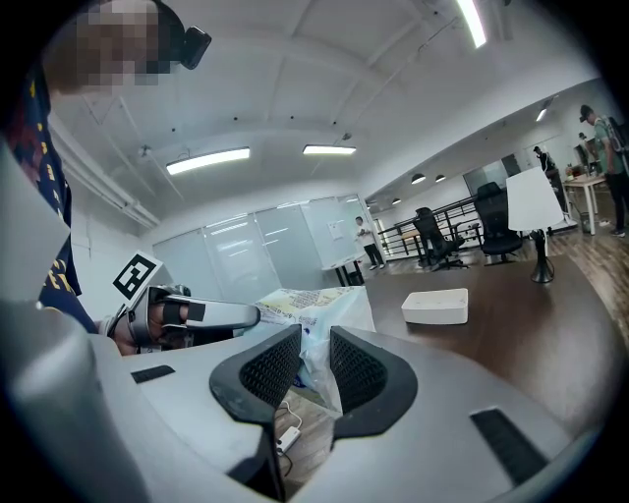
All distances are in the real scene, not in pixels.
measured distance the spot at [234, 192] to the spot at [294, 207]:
1.36 meters.
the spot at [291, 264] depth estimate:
3.09 meters.
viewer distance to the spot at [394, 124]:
2.65 meters.
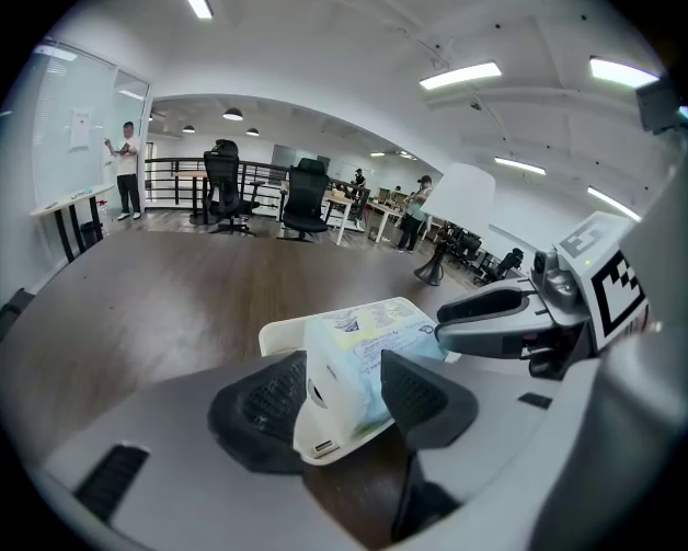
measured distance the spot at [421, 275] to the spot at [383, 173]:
5.78 meters.
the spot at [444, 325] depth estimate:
0.13 meters.
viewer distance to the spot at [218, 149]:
1.14 meters.
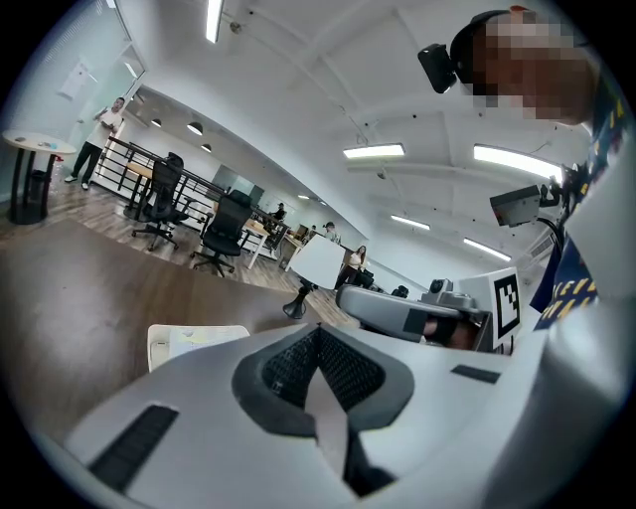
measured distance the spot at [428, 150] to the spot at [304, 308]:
3.44 meters.
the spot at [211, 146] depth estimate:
4.86 meters.
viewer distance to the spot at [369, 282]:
4.35 meters.
